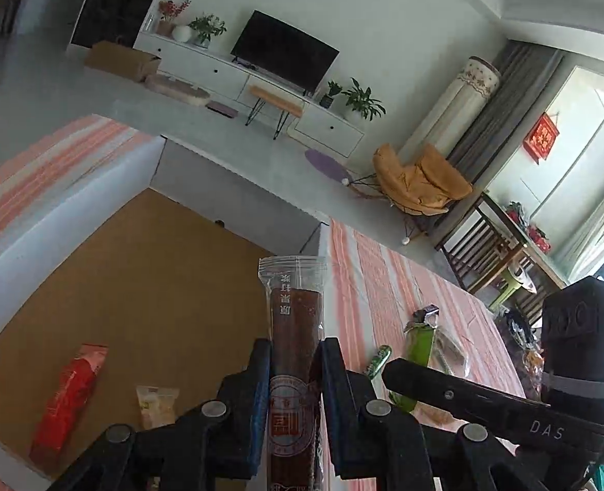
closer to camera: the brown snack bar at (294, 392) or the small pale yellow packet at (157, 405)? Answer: The brown snack bar
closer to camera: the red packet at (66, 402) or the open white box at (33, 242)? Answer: The red packet
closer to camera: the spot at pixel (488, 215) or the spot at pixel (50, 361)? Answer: The spot at pixel (50, 361)
